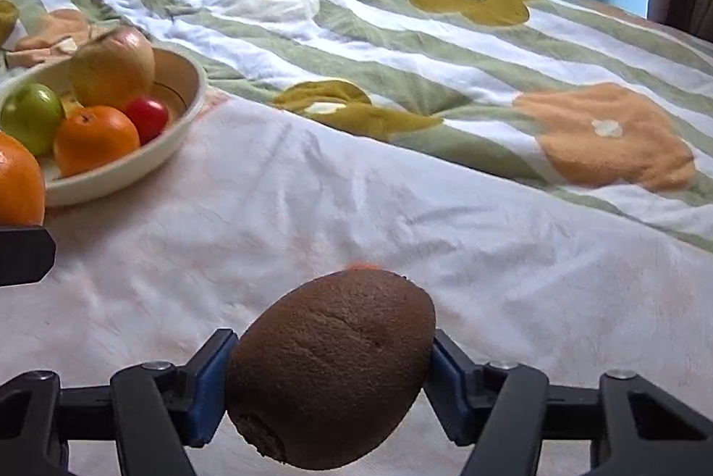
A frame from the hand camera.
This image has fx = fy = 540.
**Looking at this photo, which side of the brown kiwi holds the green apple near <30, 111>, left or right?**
left

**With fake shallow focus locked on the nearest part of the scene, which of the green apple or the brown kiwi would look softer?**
the green apple

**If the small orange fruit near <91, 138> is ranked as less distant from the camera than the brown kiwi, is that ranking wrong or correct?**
wrong

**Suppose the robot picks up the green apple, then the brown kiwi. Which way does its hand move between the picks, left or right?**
right

